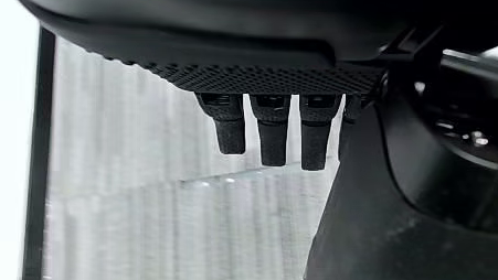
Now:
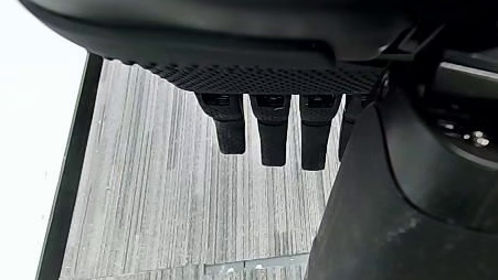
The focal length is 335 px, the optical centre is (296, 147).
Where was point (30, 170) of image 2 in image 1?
[0, 98]
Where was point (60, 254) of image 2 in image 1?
[44, 178]
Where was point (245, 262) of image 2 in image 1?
[218, 177]
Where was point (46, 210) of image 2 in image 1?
[23, 136]
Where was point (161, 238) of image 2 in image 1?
[139, 159]
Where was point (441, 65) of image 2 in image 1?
on the gripper
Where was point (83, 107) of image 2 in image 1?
[44, 33]
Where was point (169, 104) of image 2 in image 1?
hidden
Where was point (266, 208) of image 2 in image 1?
hidden
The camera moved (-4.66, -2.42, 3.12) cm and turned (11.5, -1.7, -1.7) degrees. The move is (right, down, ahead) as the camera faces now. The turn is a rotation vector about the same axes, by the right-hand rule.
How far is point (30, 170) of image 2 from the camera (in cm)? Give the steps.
In image 1: (0, 98)
Lens distortion: small
With the camera's turn undone = (0, 98) rotated by (-11.5, 1.7, 1.7) degrees = (21, 158)
Parallax in y = 158 - 170 = -12 px
Pixels from centre = 158 - 147 = 11 px
Depth = (focal length * move down - pixels from centre * move ahead) / parallax = (335 * (-2.42) - 11 * 3.12) / (-12) = (-810.7 - 34.32) / (-12) = -845.02 / (-12) = 70.4 cm
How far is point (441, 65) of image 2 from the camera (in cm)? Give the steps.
In image 1: it moves with the camera, so can't triangulate
Depth ~ 5.7 cm
